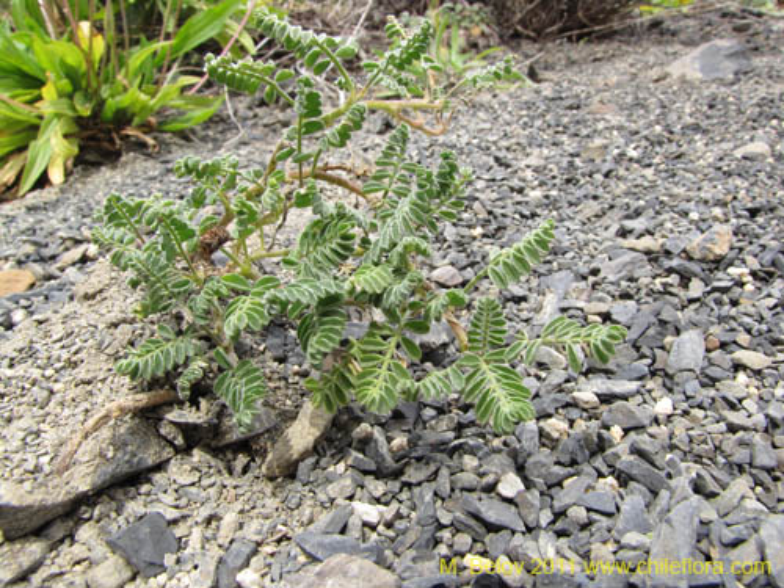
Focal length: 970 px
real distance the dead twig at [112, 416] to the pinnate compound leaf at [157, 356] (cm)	3.8
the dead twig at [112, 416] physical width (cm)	0.6
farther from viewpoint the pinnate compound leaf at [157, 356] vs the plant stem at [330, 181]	plant stem
